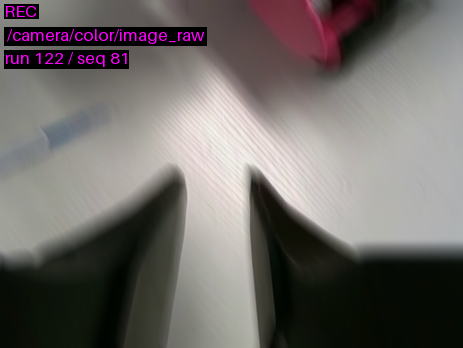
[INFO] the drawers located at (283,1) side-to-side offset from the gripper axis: Right: 3cm
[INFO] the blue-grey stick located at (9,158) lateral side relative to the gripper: Left
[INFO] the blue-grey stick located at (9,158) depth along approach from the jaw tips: 8cm
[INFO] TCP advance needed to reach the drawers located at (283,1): 11cm
